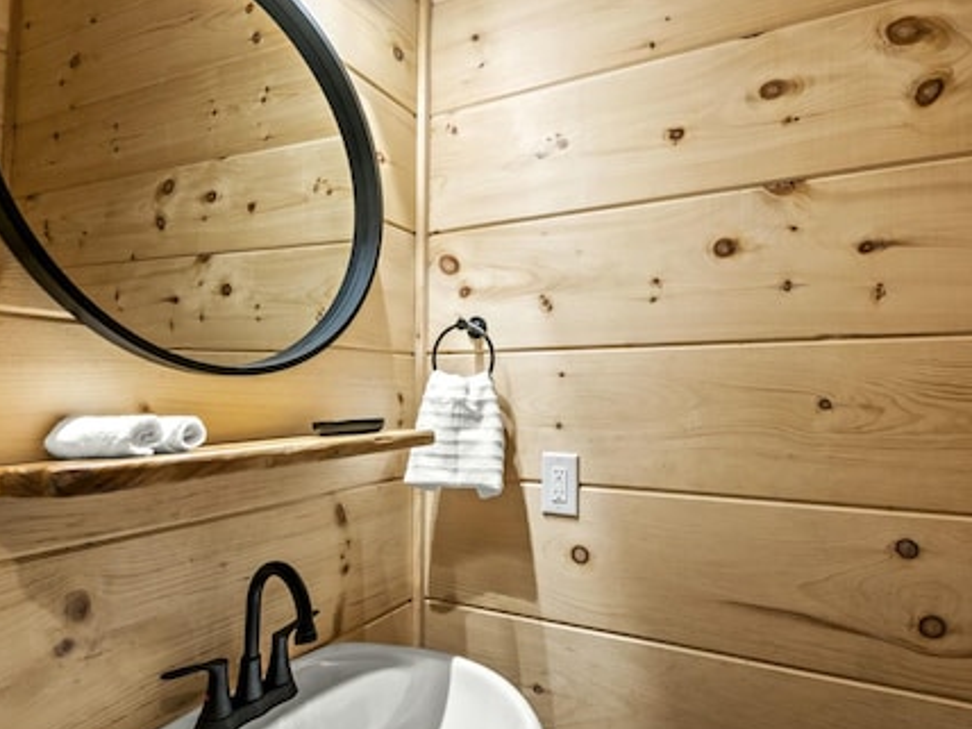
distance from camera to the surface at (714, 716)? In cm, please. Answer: Around 102.5 cm
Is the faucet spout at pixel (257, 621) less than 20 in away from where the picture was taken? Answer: No
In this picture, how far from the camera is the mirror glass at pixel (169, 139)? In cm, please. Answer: Around 89.3 cm
